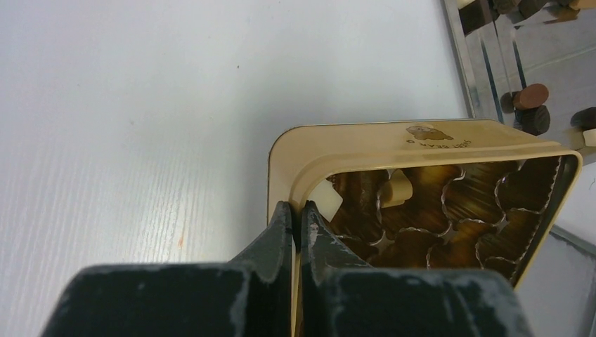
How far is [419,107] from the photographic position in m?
0.304

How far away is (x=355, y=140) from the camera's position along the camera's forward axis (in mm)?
162

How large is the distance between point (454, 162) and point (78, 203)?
254mm

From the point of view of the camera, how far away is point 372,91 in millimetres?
291

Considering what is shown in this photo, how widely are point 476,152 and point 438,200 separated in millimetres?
83

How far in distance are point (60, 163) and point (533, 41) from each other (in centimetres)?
48.6

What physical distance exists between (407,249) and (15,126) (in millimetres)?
304

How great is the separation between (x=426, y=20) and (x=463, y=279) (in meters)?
0.343

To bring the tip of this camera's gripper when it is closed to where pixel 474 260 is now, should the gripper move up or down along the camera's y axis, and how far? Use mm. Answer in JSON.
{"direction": "down", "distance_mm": 44}

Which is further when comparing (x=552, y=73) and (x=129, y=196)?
(x=552, y=73)

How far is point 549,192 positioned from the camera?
0.177m

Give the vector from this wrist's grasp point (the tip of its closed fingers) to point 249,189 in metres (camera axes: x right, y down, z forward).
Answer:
(-0.043, -0.002, 0.108)

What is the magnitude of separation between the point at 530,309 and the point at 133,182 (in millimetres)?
415

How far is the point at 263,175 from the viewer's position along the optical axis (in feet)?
0.855

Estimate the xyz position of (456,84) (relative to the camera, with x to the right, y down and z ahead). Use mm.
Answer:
(162, -90, 318)

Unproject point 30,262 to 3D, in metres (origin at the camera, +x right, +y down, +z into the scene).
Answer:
(-0.195, 0.067, 0.215)

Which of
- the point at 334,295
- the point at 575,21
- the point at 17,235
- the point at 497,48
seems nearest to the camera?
the point at 334,295

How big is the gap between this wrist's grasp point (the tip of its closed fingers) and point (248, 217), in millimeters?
118

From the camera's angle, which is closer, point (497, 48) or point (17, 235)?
point (17, 235)

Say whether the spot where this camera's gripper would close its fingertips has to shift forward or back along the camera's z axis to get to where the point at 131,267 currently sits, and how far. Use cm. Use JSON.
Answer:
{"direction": "back", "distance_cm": 11.5}

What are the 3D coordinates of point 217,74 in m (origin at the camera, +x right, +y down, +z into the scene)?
(-0.072, -0.080, 0.255)

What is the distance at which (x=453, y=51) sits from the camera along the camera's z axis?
12.52 inches

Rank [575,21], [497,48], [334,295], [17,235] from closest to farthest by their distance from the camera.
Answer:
1. [334,295]
2. [17,235]
3. [497,48]
4. [575,21]

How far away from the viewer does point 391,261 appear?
0.776ft

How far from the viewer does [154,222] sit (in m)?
0.237

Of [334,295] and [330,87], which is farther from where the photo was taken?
[330,87]

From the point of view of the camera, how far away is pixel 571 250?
0.344 m
